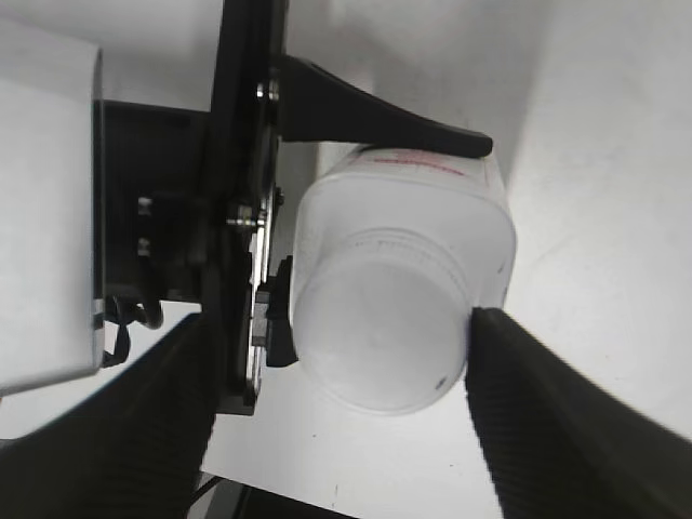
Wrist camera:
Find which of the cap at (378, 325) and pixel (16, 398) lies farther from the camera. Answer: pixel (16, 398)
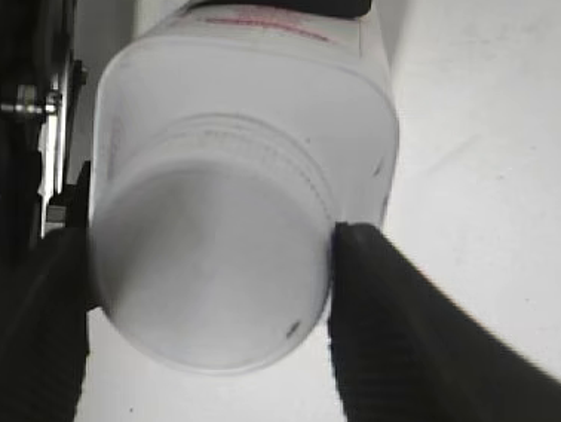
Find which of the round white cap at (208, 260) and pixel (419, 373) lies farther from the camera. Answer: the round white cap at (208, 260)
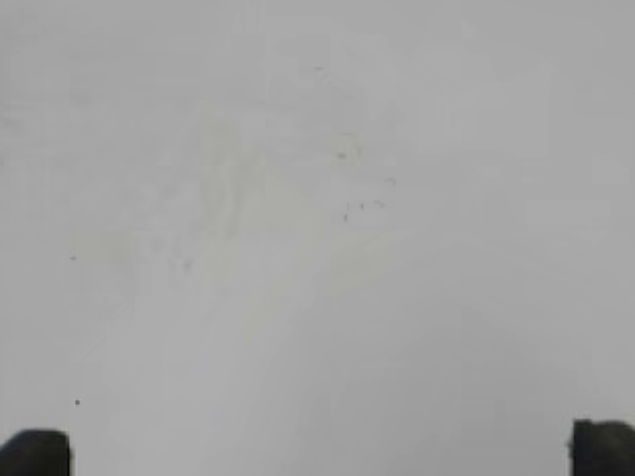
Find which of pixel (603, 19) and pixel (370, 219) lies farther from the camera. Answer: pixel (603, 19)
